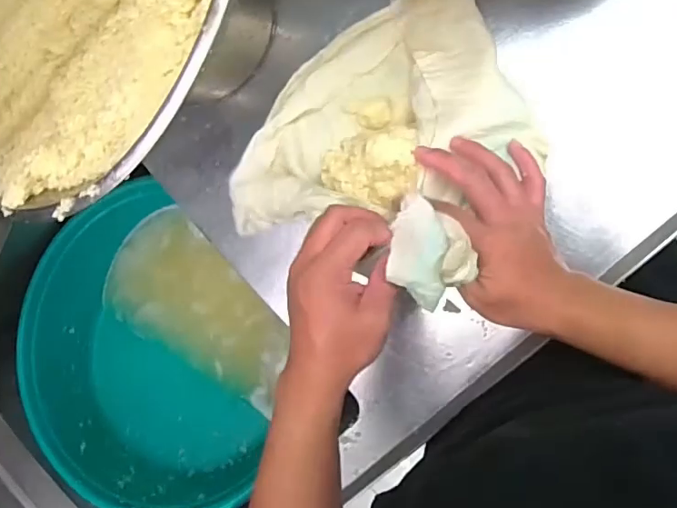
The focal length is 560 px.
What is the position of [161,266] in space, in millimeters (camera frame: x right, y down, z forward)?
(-297, 12, 902)

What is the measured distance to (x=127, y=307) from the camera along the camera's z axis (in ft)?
3.031

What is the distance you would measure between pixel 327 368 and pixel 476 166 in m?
0.182

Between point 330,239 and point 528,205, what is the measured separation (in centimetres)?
15.5

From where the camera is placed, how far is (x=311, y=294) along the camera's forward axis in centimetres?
37.6

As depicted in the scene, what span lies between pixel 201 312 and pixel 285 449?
53.9cm

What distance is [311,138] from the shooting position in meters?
0.528

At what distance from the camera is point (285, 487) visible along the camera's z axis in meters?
0.375

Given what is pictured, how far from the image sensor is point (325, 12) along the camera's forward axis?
1.681 feet

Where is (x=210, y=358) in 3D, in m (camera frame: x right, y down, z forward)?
(-0.213, 0.160, 0.888)

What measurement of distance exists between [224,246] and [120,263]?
16.57 inches

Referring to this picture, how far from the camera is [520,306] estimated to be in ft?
1.282

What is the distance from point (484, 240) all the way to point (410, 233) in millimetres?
59

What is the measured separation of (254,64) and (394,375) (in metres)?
0.349

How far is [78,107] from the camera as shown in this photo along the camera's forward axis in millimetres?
389

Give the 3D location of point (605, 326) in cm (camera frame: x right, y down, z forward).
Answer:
(18.9, 4.9, 36.2)

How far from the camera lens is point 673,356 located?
31.8 centimetres

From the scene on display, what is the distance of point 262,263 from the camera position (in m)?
0.573
